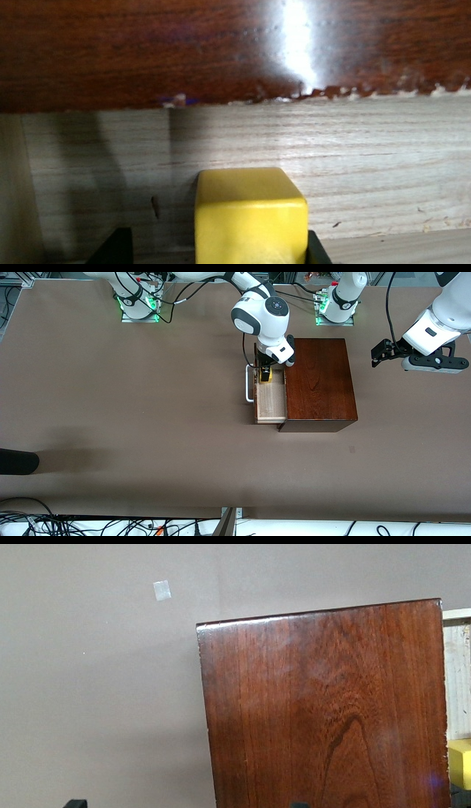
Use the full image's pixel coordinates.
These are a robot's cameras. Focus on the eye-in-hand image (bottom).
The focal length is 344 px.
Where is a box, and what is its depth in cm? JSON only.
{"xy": [323, 747], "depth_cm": 36.7}
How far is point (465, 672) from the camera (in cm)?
44.0
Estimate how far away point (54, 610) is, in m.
0.561
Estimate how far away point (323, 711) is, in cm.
36.3
